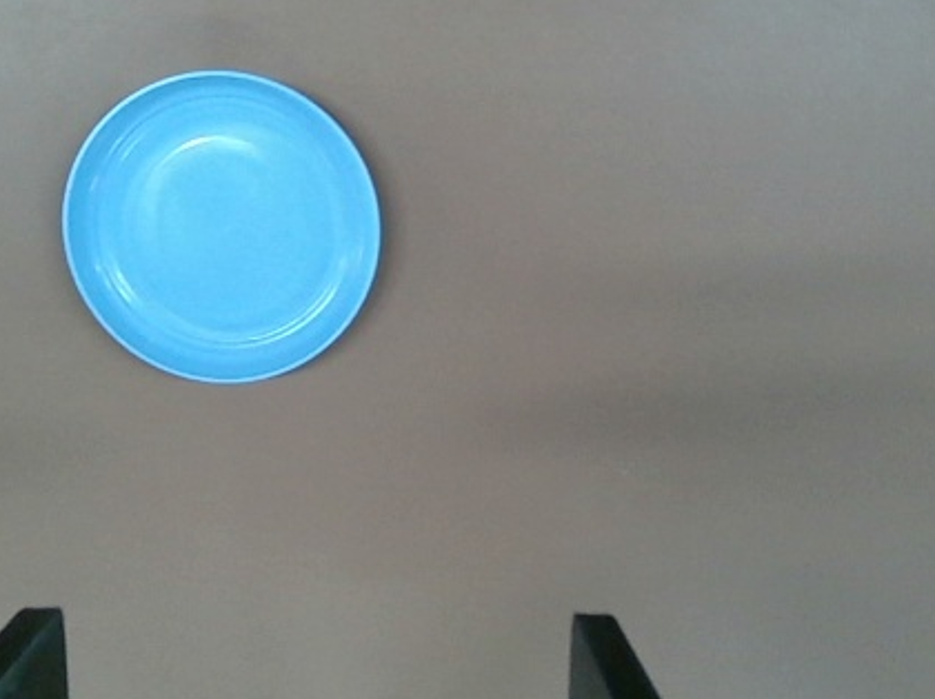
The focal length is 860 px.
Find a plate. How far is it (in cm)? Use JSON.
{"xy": [220, 256], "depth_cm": 56.0}
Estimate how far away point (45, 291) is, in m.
0.572
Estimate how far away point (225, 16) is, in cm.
53.0
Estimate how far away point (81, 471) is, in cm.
60.5
